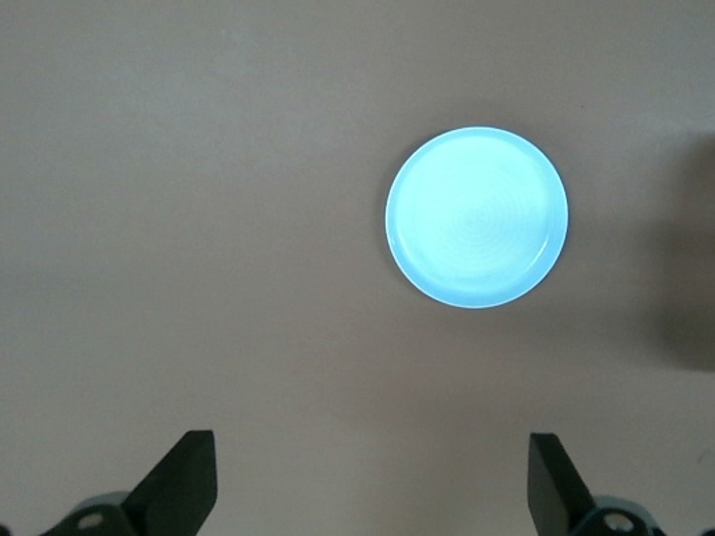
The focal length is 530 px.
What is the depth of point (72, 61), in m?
0.538
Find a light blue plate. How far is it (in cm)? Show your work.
Location: (476, 217)
Endpoints: (394, 258), (559, 176)
Apparent size = √((559 − 394)² + (258 − 176)²) = 184 px
Actual size ≈ 18.7 cm
Depth = focal length × actual size ÷ apparent size = 530 × 18.7 ÷ 184 = 53.9 cm
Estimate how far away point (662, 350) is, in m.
0.583
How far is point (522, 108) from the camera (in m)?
0.539
